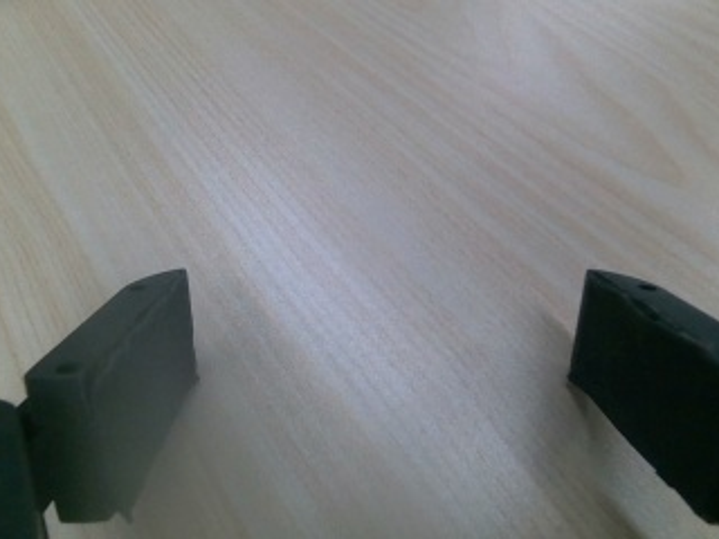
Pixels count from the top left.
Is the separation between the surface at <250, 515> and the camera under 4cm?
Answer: no
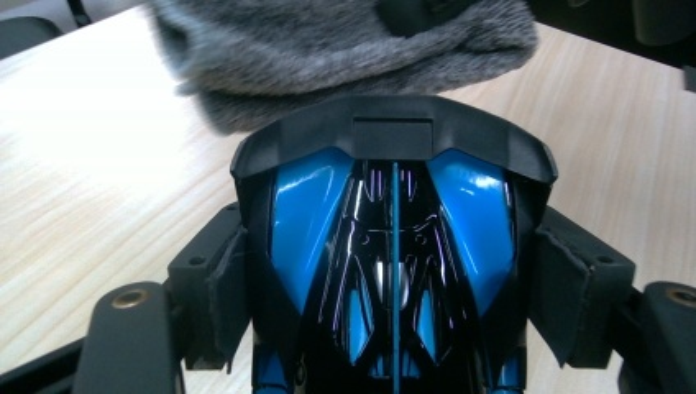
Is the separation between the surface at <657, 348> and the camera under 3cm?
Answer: no
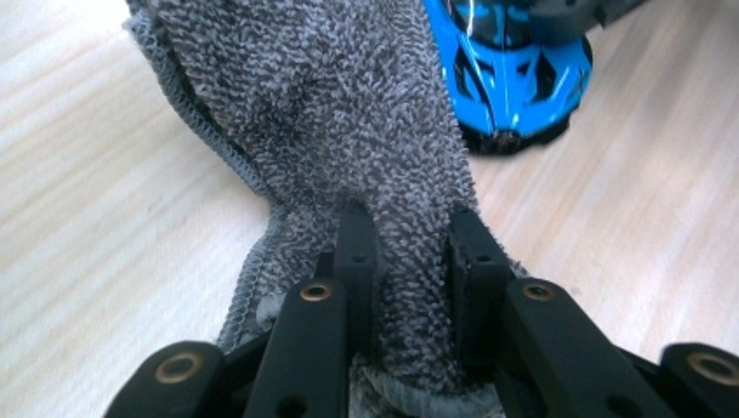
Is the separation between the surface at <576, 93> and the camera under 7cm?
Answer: no
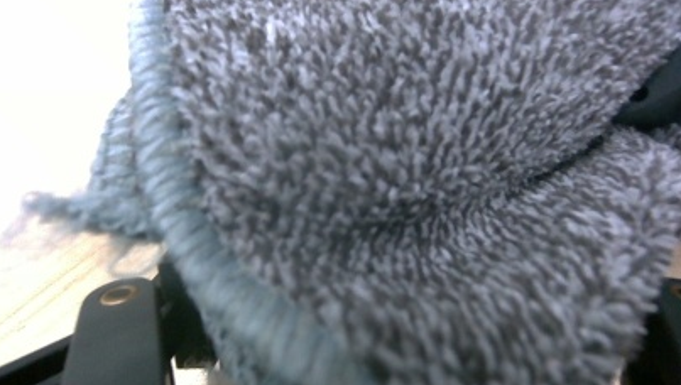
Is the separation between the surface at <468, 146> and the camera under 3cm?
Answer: no
